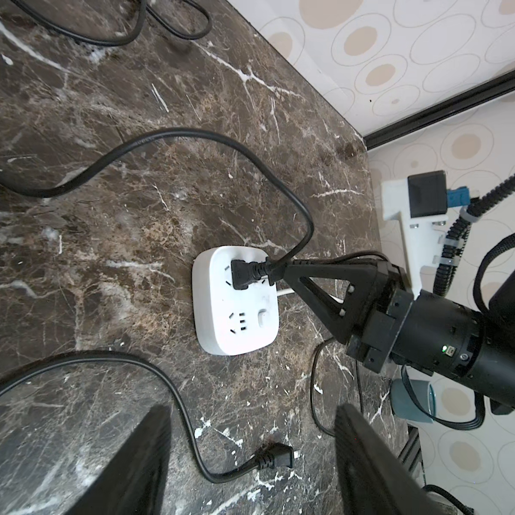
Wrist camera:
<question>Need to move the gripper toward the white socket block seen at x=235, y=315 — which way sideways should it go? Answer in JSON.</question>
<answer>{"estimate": "left"}</answer>
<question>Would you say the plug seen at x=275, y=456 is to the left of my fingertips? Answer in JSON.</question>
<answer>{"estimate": false}</answer>
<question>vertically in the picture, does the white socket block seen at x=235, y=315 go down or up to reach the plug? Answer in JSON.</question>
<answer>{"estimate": "down"}</answer>
